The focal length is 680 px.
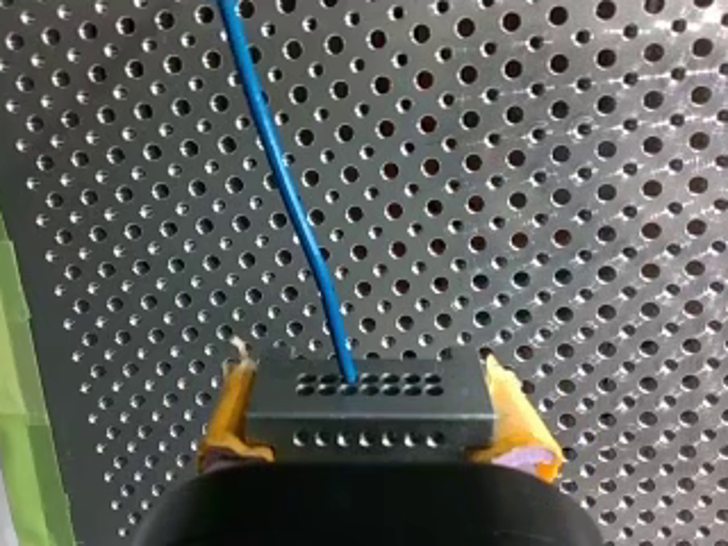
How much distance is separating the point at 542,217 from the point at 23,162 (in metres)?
0.269

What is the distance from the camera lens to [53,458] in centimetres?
41.8

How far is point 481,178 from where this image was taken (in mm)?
331

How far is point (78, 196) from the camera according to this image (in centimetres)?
36.3

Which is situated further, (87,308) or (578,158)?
(87,308)

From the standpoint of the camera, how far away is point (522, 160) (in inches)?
12.94

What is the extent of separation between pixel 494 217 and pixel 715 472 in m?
0.180

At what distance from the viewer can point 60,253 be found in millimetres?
375

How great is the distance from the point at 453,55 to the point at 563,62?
0.049 metres

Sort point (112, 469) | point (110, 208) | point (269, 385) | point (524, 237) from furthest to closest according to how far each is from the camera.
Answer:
point (112, 469) > point (110, 208) > point (524, 237) > point (269, 385)

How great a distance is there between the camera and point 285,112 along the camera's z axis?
1.098 feet

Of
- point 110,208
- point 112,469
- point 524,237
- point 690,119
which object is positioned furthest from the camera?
point 112,469

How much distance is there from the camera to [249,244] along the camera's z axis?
0.358 m

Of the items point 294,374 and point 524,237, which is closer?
point 294,374

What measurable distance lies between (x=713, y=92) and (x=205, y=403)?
302 mm

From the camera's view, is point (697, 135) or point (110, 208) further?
point (110, 208)

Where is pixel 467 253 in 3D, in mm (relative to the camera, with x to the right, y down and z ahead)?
(52, -10, 343)

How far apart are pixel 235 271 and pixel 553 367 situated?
0.174 m

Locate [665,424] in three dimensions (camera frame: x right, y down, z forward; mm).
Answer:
(156, 79, 356)

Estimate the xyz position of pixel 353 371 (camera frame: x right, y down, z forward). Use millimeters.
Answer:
(-2, 17, 115)

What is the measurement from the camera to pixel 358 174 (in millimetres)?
343

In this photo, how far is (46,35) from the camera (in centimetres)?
34.0

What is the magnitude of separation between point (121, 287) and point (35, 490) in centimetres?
15.8
